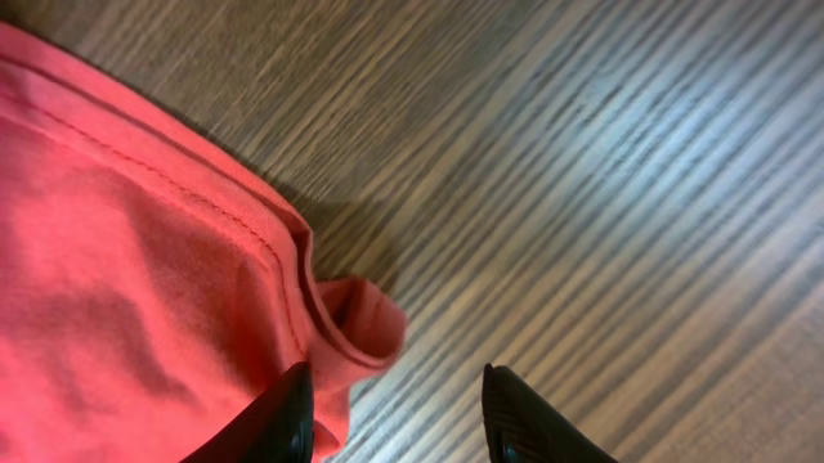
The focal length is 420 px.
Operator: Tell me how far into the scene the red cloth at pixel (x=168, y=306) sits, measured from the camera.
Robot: The red cloth at pixel (x=168, y=306) sits about 12.0 cm away.
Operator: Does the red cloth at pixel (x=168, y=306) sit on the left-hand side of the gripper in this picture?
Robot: Yes.
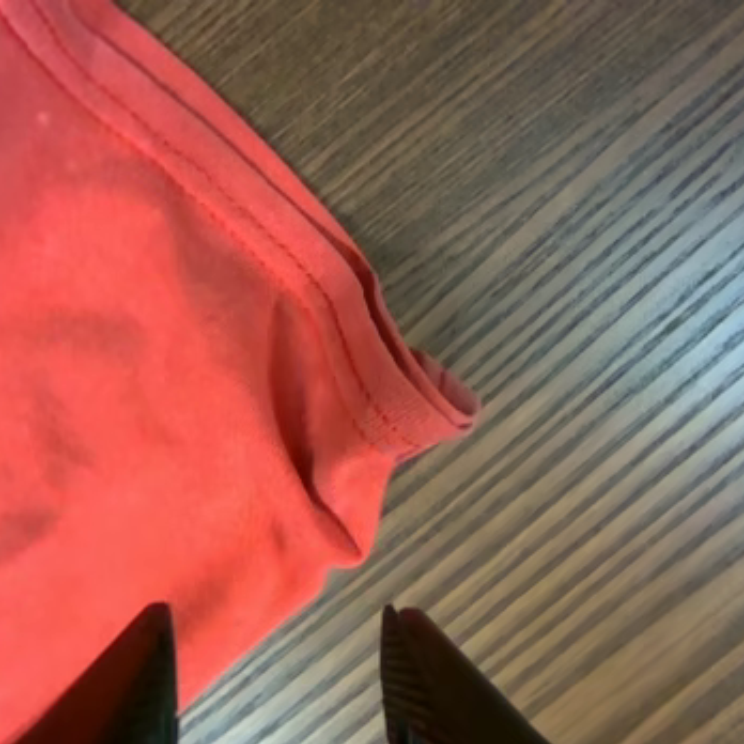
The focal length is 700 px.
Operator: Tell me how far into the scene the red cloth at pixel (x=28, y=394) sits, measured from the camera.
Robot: The red cloth at pixel (x=28, y=394) sits about 16.3 cm away.
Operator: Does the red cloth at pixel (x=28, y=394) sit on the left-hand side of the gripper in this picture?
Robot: Yes.
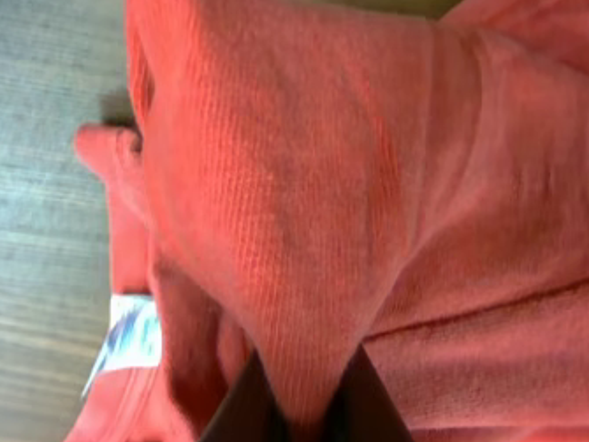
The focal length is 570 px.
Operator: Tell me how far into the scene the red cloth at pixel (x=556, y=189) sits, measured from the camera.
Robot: The red cloth at pixel (x=556, y=189) sits about 18.2 cm away.
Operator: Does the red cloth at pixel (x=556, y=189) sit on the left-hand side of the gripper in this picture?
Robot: No.
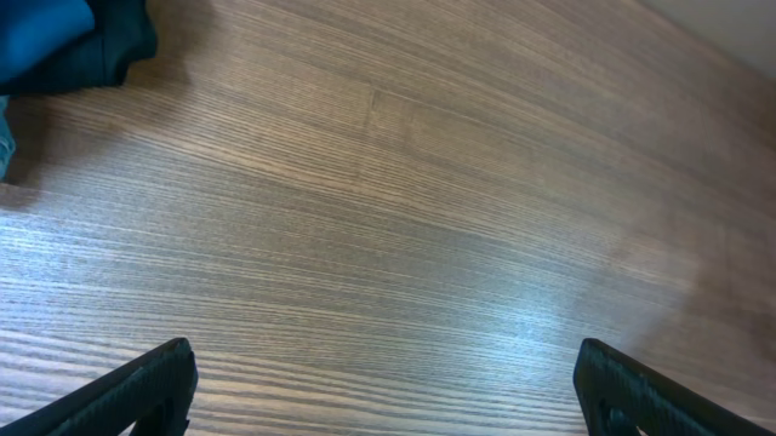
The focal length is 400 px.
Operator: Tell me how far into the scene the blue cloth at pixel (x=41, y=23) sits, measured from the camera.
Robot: The blue cloth at pixel (x=41, y=23) sits about 18.2 cm away.
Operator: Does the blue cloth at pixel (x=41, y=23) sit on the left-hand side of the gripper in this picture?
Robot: Yes.
